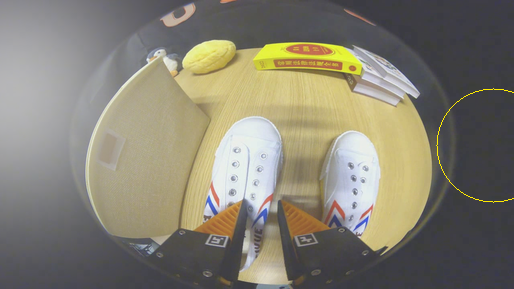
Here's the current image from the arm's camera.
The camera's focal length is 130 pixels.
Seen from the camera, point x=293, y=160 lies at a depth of 7.4 inches.
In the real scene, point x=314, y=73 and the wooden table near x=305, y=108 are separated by 6.5 inches, point to point.
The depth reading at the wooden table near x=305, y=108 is 8.7 inches.
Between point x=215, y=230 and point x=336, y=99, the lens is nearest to point x=215, y=230.
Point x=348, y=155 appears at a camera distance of 5.3 inches.
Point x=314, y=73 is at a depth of 10.6 inches.
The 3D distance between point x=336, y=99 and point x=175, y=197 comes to 14.4 inches.
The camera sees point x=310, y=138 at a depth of 7.7 inches.
